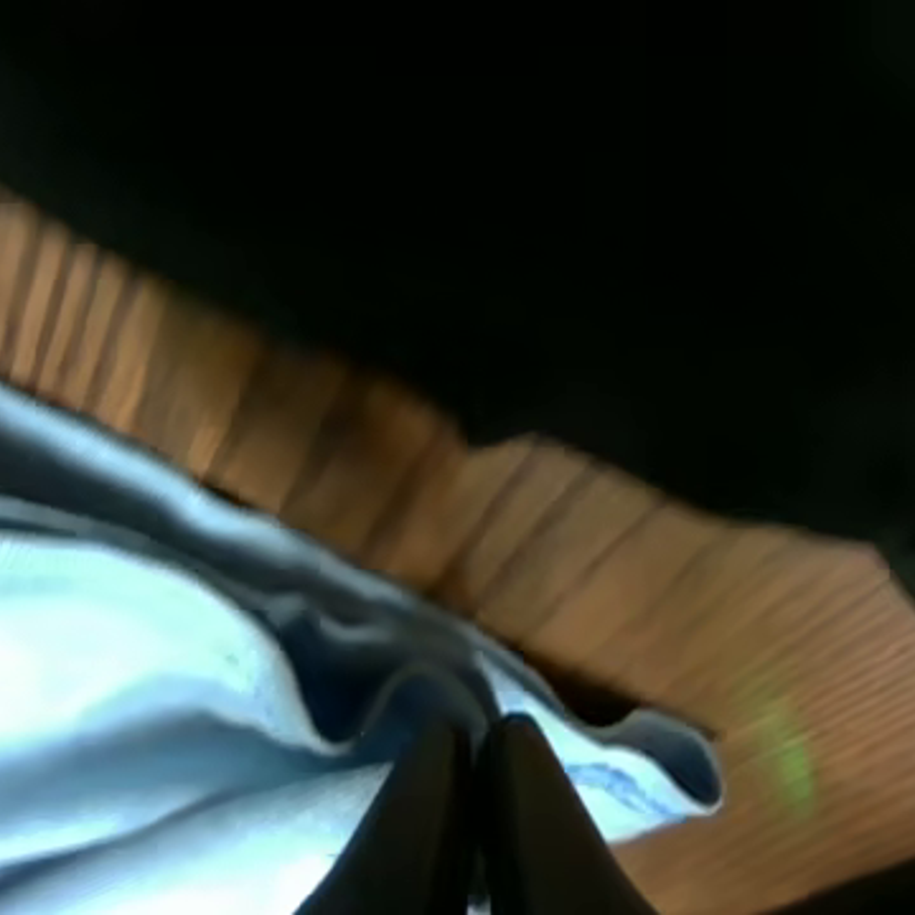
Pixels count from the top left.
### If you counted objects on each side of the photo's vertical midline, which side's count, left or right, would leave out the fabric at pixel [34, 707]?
Right

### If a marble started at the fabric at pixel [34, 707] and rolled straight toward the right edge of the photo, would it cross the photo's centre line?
Yes

